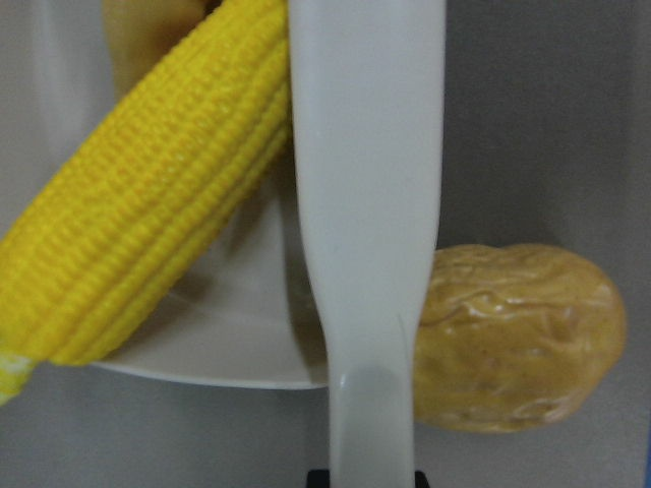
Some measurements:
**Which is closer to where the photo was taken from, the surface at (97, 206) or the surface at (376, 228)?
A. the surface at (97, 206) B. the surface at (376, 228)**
B

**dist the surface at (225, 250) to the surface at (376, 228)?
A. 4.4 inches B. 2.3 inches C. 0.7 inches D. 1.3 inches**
A

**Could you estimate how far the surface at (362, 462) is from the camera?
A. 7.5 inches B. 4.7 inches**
B

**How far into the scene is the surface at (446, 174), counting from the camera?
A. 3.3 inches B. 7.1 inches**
B

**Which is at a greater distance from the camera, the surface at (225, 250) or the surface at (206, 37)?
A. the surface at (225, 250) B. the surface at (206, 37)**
A

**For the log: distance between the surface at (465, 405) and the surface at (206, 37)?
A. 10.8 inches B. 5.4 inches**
B

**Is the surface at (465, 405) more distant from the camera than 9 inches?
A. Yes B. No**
B

